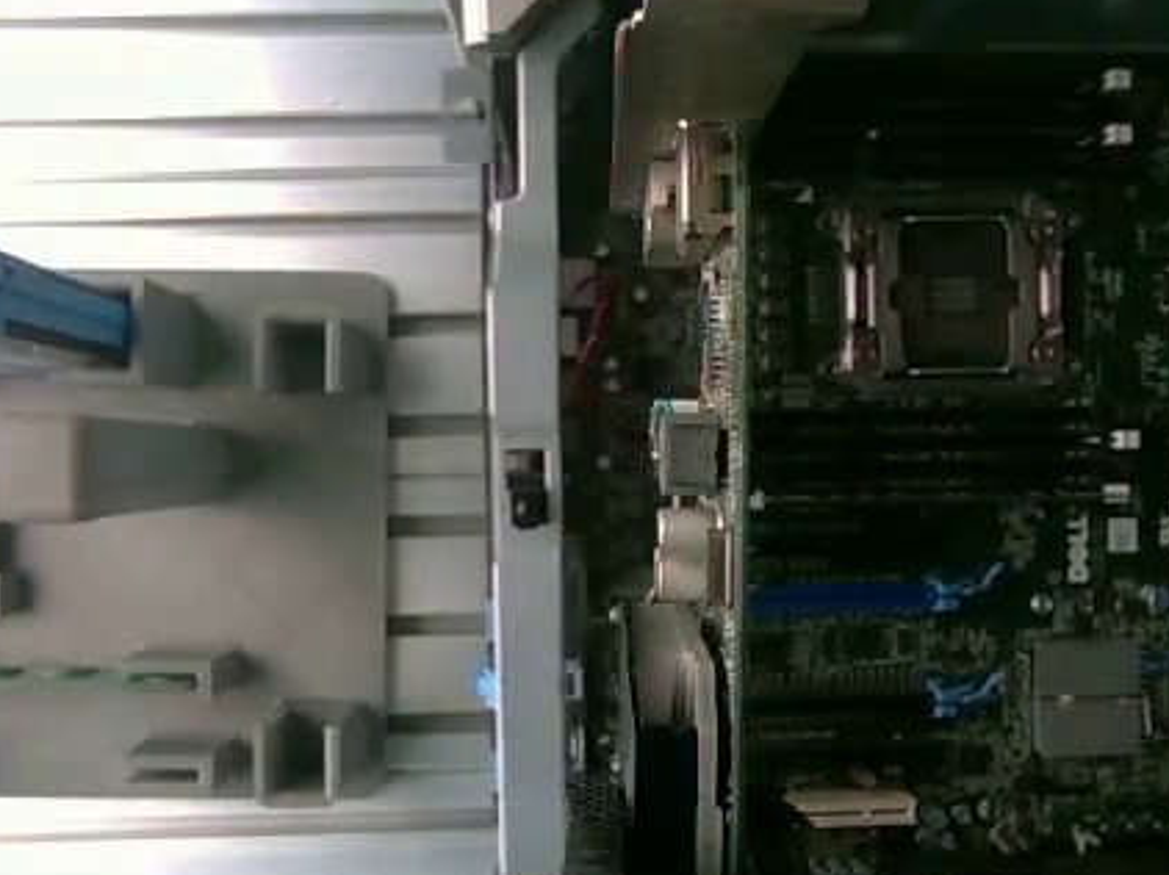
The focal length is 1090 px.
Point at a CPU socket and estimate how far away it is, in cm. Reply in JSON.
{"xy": [948, 281], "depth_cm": 41.8}
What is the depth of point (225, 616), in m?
0.434
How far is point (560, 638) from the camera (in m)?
0.272
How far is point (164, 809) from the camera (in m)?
0.438
